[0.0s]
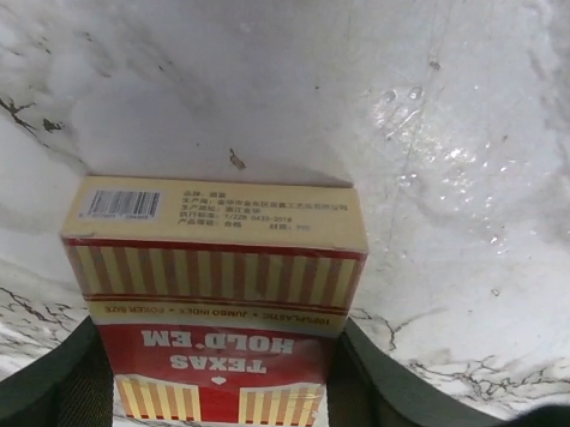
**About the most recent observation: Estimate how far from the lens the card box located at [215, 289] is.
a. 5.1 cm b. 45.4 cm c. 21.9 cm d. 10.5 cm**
d

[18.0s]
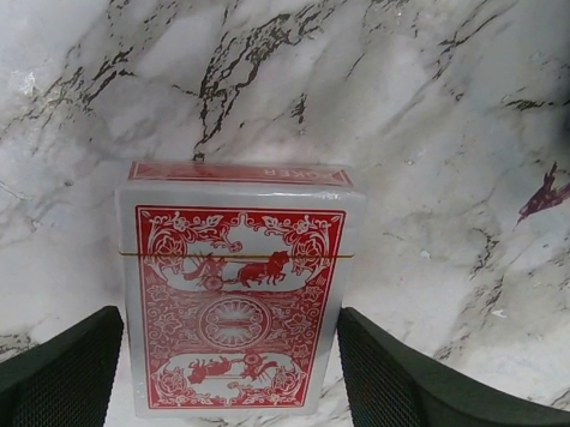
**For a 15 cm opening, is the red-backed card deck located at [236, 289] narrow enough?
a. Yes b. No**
a

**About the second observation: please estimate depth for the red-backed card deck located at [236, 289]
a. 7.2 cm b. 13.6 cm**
b

